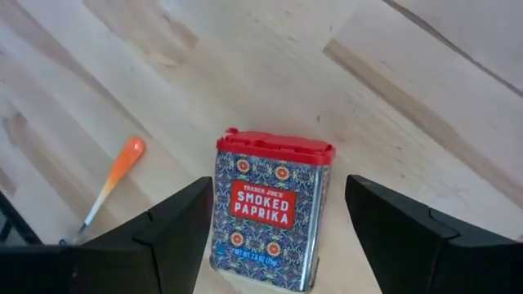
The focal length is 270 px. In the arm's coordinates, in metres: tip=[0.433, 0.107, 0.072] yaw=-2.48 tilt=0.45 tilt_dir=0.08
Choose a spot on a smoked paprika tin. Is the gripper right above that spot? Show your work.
Smoked paprika tin: at (269, 211)
Where the gripper would land: (302, 174)
Offset right in the picture ≈ -0.019 m
Offset up in the picture ≈ -0.022 m
Picture right, in the arm's axes = (cos(yaw), sin(yaw)) = (cos(-2.48), sin(-2.48)) = (-0.789, -0.614)
Picture up, in the arm's axes = (-sin(yaw), cos(yaw)) = (0.614, -0.789)
Move = offset right × picture right + offset up × picture up = -0.019 × (-0.789, -0.614) + (-0.022) × (0.614, -0.789) = (0.001, 0.029) m
New position = tip + move = (0.433, 0.107) + (0.001, 0.029) = (0.434, 0.136) m
Distance to move = √(0.001² + 0.029²) = 0.029 m
Lined up (within 0.02 m)? 0.029 ≥ 0.02, so no
